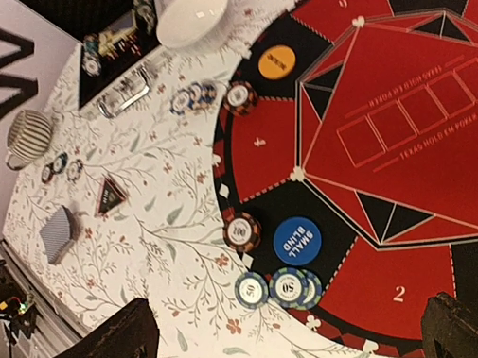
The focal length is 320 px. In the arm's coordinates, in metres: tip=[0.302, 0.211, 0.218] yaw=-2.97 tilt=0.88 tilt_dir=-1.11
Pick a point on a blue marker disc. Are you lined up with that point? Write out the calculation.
Blue marker disc: at (297, 239)
Where the gripper would land if it went straight down: (363, 288)
Gap right in the picture ≈ -0.061 m
Gap up in the picture ≈ 0.051 m
Picture right, in the arm's axes = (cos(yaw), sin(yaw)) = (cos(-2.97), sin(-2.97)) = (-0.985, -0.171)
Picture up, in the arm's axes = (-sin(yaw), cos(yaw)) = (0.171, -0.985)
Move = gap right × picture right + gap up × picture up = -0.061 × (-0.985, -0.171) + 0.051 × (0.171, -0.985) = (0.069, -0.040) m
New position = tip + move = (0.302, 0.211) + (0.069, -0.040) = (0.371, 0.171) m
Length of the move = √(0.069² + (-0.040)²) = 0.080 m
Lined up (within 0.02 m)? 0.080 ≥ 0.02, so no
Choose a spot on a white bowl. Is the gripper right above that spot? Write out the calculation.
White bowl: at (194, 22)
Where the gripper would land if it went straight down: (363, 288)
Gap right in the picture ≈ -0.198 m
Gap up in the picture ≈ 0.361 m
Picture right, in the arm's axes = (cos(yaw), sin(yaw)) = (cos(-2.97), sin(-2.97)) = (-0.985, -0.171)
Picture up, in the arm's axes = (-sin(yaw), cos(yaw)) = (0.171, -0.985)
Move = gap right × picture right + gap up × picture up = -0.198 × (-0.985, -0.171) + 0.361 × (0.171, -0.985) = (0.257, -0.322) m
New position = tip + move = (0.302, 0.211) + (0.257, -0.322) = (0.559, -0.111) m
Length of the move = √(0.257² + (-0.322)²) = 0.412 m
Lined up (within 0.02 m)? 0.412 ≥ 0.02, so no
